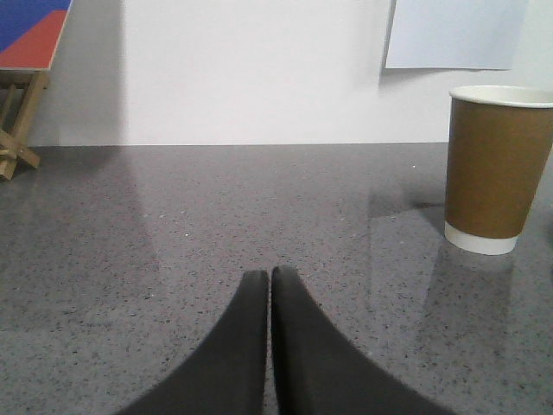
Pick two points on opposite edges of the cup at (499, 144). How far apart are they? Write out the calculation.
True span: about 14.7 cm
Edge pixels: (494, 254), (503, 85)
Span in the image = sqrt((503 - 494)^2 + (254 - 85)^2) = 169 px
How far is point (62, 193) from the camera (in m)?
0.47
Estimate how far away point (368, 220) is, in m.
0.41
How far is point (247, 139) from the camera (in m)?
0.67
